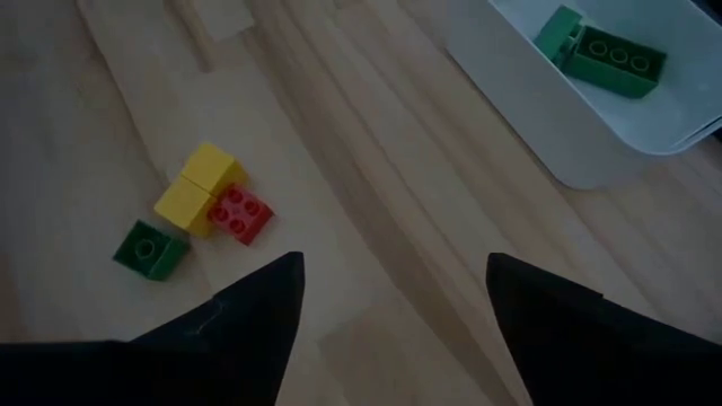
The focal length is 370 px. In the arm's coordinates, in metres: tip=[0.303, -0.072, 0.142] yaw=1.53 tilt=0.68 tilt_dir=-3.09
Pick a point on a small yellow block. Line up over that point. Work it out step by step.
Small yellow block: at (214, 170)
Where the gripper would land: (396, 301)
Gap right in the image ≈ -0.127 m
Gap up in the image ≈ 0.087 m
Image right, in the arm's axes = (cos(yaw), sin(yaw)) = (cos(1.53), sin(1.53)) = (0.041, 0.999)
Image up, in the arm's axes = (-sin(yaw), cos(yaw)) = (-0.999, 0.041)
Move = gap right × image right + gap up × image up = -0.127 × (0.041, 0.999) + 0.087 × (-0.999, 0.041) = (-0.092, -0.123) m
New position = tip + move = (0.303, -0.072) + (-0.092, -0.123) = (0.211, -0.195) m
Distance to move = √((-0.092)² + (-0.123)²) = 0.154 m
Lined up already (within 0.02 m)? 0.154 ≥ 0.02, so no
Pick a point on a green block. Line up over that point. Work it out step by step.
Green block: at (151, 252)
Where the gripper would land: (396, 301)
Gap right in the image ≈ -0.167 m
Gap up in the image ≈ 0.030 m
Image right, in the arm's axes = (cos(yaw), sin(yaw)) = (cos(1.53), sin(1.53)) = (0.041, 0.999)
Image up, in the arm's axes = (-sin(yaw), cos(yaw)) = (-0.999, 0.041)
Move = gap right × image right + gap up × image up = -0.167 × (0.041, 0.999) + 0.030 × (-0.999, 0.041) = (-0.037, -0.166) m
New position = tip + move = (0.303, -0.072) + (-0.037, -0.166) = (0.266, -0.238) m
Distance to move = √((-0.037)² + (-0.166)²) = 0.170 m
Lined up already (within 0.02 m)? 0.170 ≥ 0.02, so no
